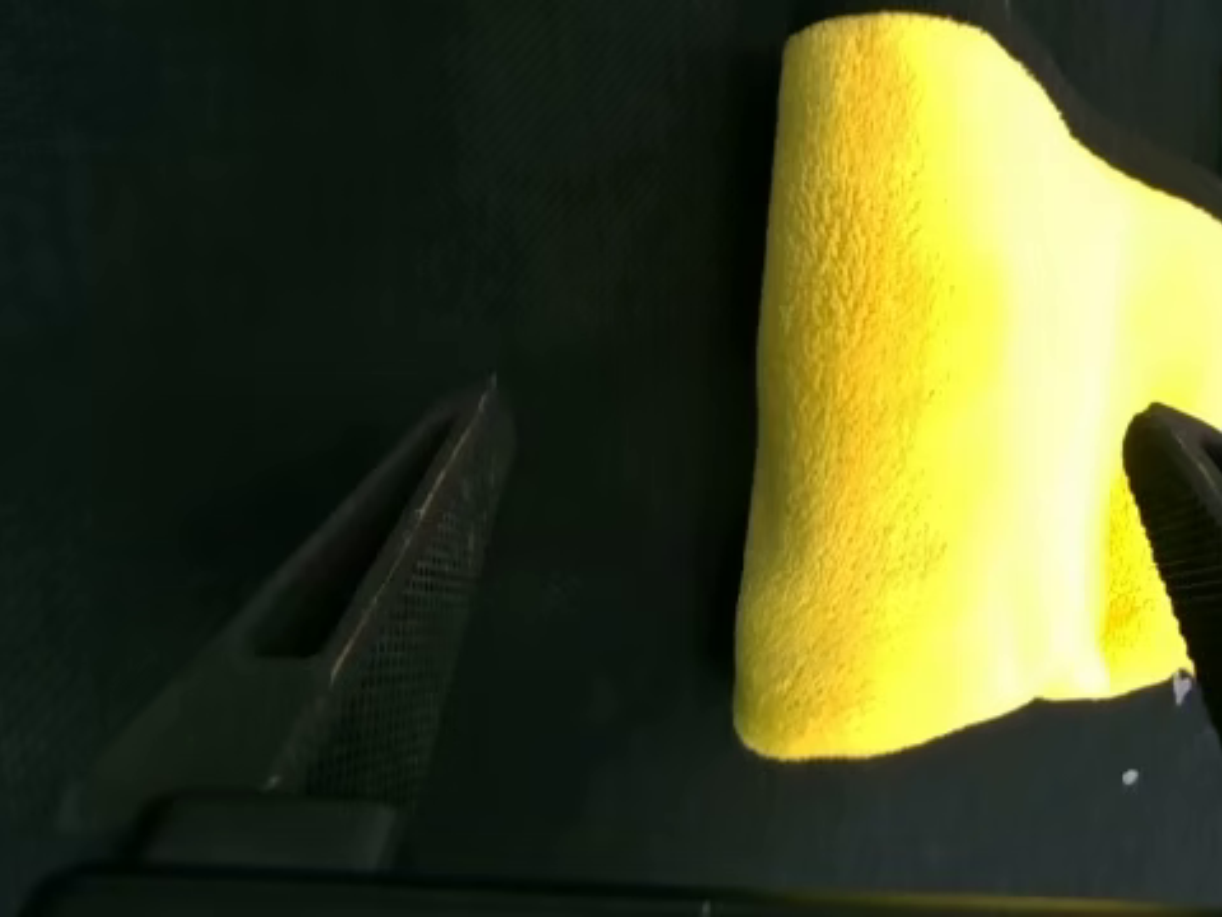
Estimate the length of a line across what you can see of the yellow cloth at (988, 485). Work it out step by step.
Physical size ≈ 12.8 cm
Endpoints: (971, 720), (1019, 65)
Size in the image = √((1019 - 971)² + (720 - 65)²) = 657 px
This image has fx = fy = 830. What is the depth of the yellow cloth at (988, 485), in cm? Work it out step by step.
Depth = focal length · physical size / size in the image = 830 · 12.8 / 657 = 16.2 cm
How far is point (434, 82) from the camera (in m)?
0.140
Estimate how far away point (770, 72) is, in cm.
18.4
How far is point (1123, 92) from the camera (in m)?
0.276
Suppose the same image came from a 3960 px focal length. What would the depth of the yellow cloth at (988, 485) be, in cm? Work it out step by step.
Depth = focal length · physical size / size in the image = 3960 · 12.8 / 657 = 77.2 cm
